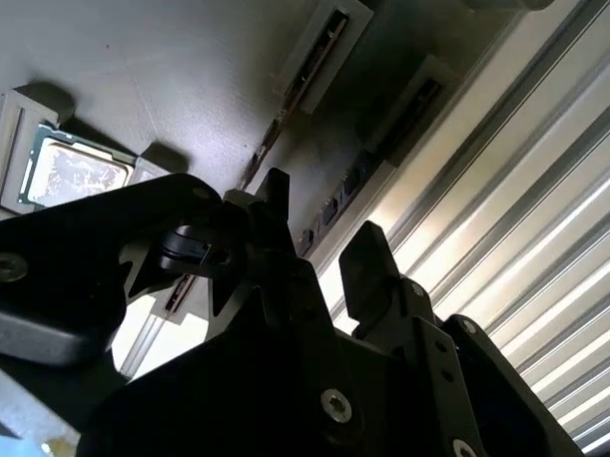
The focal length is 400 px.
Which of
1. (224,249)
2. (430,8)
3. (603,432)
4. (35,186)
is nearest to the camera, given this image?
(224,249)

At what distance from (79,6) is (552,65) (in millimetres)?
172

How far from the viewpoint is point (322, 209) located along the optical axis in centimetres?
16.8

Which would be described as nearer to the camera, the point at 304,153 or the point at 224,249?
the point at 224,249

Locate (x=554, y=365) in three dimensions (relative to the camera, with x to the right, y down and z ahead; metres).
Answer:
(0.147, 0.081, 0.231)

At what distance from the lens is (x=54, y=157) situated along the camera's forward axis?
0.484 feet

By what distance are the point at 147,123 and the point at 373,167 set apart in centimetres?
8.8

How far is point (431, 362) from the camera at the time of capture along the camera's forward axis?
8.3 cm

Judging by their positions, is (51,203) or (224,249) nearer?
(224,249)

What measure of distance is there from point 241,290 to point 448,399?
0.052m

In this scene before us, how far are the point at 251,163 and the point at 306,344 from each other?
102mm

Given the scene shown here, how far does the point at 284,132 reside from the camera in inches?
6.03

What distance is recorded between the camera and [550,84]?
15.3 centimetres

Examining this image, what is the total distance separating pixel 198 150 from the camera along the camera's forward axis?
0.157 meters

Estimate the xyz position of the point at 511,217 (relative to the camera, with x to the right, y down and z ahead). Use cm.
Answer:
(9.5, -0.5, 18.2)

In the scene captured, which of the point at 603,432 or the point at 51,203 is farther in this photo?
the point at 603,432

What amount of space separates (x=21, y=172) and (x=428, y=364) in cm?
16.1

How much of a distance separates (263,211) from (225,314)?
1.32 inches

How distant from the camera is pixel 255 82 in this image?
144mm

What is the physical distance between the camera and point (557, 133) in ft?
0.532

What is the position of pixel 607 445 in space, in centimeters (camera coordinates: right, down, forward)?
(20.7, 14.9, 26.9)

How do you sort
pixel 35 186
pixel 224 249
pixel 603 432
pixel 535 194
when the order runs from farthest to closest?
pixel 603 432
pixel 535 194
pixel 35 186
pixel 224 249

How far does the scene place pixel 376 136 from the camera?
0.134 m
